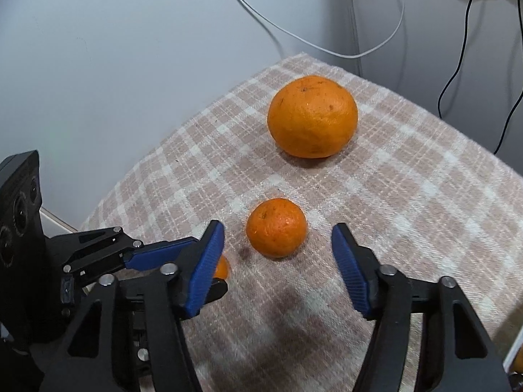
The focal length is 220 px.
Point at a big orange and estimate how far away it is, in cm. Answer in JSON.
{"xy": [313, 115], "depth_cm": 14.9}
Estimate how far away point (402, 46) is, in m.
0.306
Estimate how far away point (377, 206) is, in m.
0.145
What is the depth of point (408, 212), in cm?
13.5
